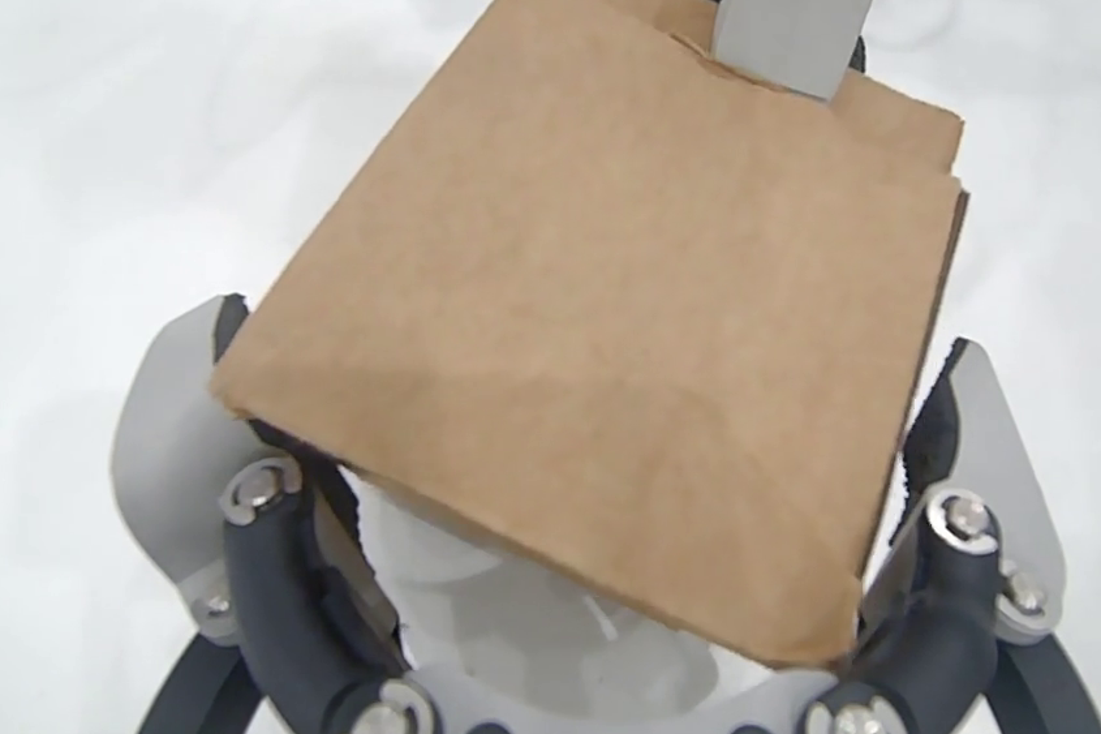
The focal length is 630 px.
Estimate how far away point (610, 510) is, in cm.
7.9
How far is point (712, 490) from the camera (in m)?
0.082
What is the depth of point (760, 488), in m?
0.083
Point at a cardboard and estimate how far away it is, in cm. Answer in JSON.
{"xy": [615, 312], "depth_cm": 8.9}
